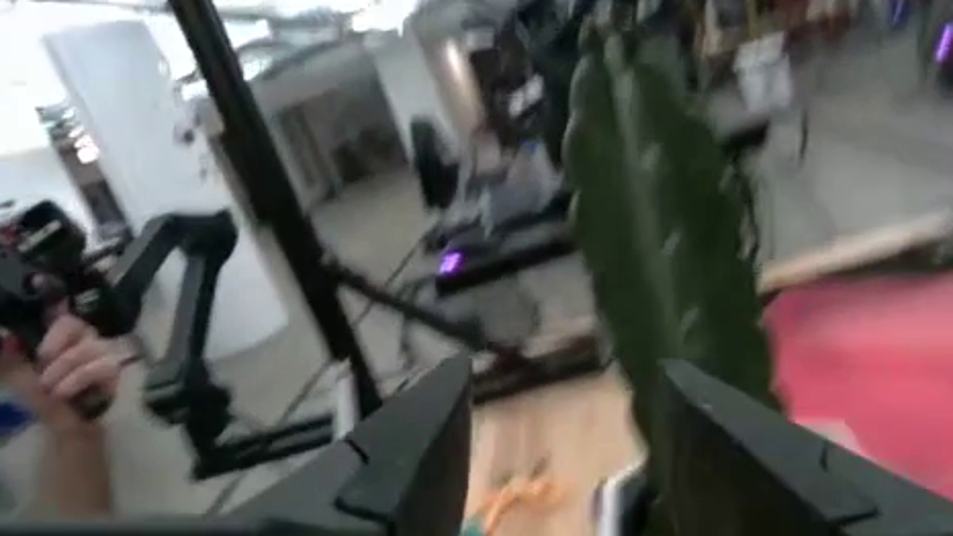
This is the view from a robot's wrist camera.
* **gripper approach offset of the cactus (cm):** 15.2
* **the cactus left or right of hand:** right
